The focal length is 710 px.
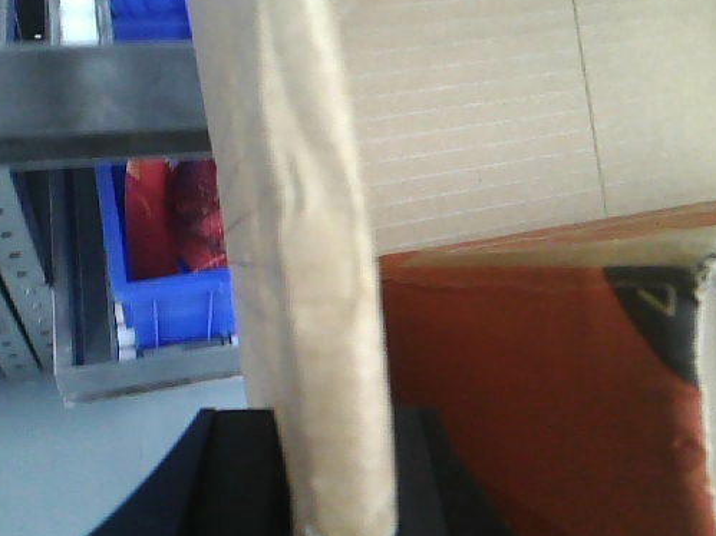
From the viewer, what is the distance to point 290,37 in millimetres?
79

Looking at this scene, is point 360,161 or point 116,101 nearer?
point 360,161

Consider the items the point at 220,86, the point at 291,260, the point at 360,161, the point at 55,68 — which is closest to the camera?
the point at 291,260

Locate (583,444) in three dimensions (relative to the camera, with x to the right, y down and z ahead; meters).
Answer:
(0.040, 0.031, 0.131)

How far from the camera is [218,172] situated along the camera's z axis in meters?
0.139

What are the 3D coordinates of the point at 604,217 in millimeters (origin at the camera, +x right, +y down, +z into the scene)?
(100, -21, 299)

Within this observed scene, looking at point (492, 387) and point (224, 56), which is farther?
point (492, 387)

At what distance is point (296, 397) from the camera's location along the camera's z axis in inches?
3.29

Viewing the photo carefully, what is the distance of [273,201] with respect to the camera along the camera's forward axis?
80mm

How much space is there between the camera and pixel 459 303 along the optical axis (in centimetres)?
16.2

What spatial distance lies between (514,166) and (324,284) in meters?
0.224

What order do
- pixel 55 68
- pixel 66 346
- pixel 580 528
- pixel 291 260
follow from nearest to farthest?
pixel 291 260 → pixel 580 528 → pixel 55 68 → pixel 66 346

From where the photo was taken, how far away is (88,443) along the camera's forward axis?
991 millimetres

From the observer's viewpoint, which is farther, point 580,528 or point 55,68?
point 55,68

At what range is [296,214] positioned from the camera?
0.259 feet

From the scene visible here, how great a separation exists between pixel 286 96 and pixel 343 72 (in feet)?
0.639

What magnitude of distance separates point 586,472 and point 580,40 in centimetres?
22.0

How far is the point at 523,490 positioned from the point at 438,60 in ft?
0.582

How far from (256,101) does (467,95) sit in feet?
0.704

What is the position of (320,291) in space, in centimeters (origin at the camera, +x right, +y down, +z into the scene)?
(-0.4, 0.3, 7.9)

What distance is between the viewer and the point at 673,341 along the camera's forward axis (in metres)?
0.116

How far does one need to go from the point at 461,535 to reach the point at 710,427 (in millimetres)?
245

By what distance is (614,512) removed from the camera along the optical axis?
0.428 ft
